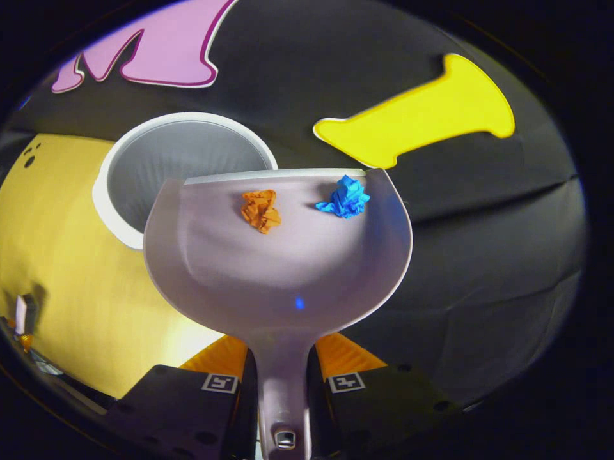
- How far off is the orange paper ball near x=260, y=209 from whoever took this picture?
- Approximately 163 millimeters.
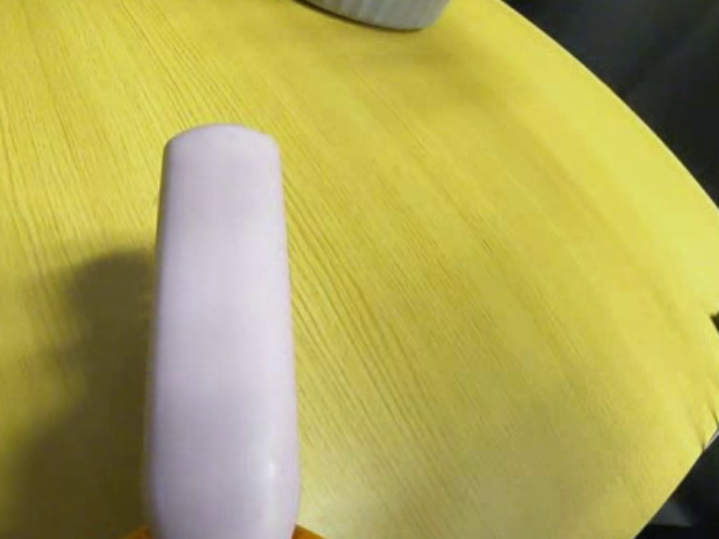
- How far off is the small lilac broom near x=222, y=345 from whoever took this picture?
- Approximately 110 millimeters.
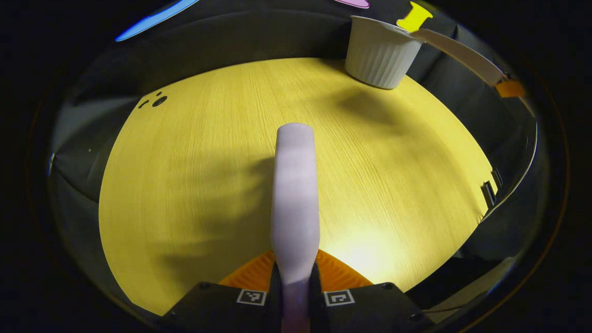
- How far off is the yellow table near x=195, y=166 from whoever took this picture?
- Approximately 212 millimeters.
